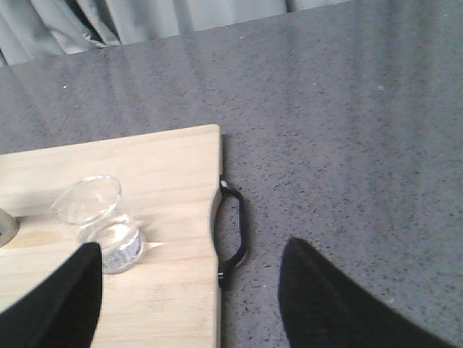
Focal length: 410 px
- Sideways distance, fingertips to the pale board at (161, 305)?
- Left by 0.023 meters.
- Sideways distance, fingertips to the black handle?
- Right by 0.023 meters.
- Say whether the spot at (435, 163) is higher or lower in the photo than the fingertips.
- Higher.
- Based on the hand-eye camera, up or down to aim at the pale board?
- Down.
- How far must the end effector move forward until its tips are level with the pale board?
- About 0.126 meters.
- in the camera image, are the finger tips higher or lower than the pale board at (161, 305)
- Higher.
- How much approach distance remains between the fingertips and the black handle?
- About 0.151 meters.
